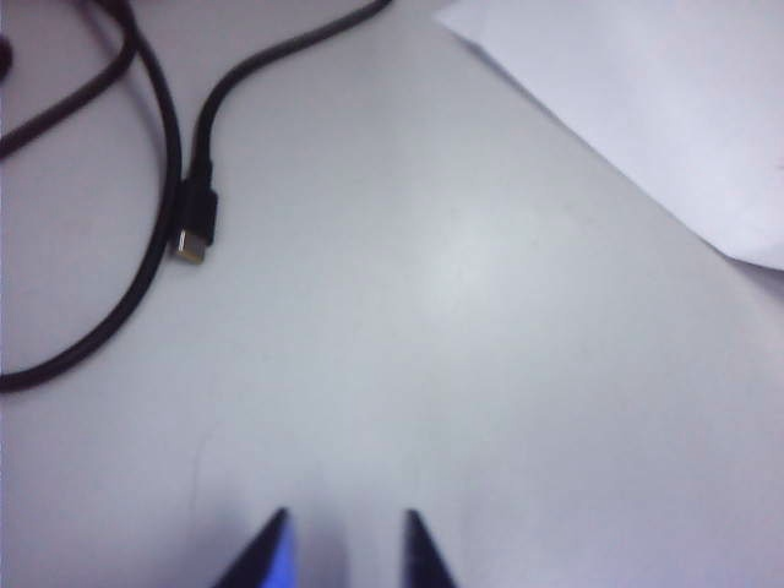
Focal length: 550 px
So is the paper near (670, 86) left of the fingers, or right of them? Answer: Right.
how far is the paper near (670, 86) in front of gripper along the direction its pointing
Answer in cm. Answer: Roughly 18.2 centimeters.
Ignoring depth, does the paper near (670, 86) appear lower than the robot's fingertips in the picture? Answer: No.
